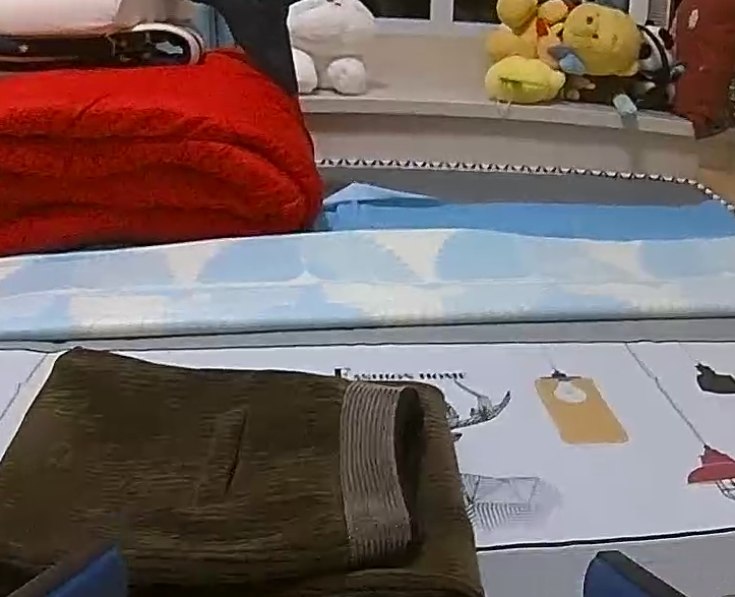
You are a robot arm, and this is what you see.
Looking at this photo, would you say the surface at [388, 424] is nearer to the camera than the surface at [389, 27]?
yep
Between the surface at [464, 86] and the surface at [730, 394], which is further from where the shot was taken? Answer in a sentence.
The farther one is the surface at [464, 86].
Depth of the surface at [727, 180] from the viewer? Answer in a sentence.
It's 1.44 metres away.
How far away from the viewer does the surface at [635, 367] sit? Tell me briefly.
0.73 metres, roughly.
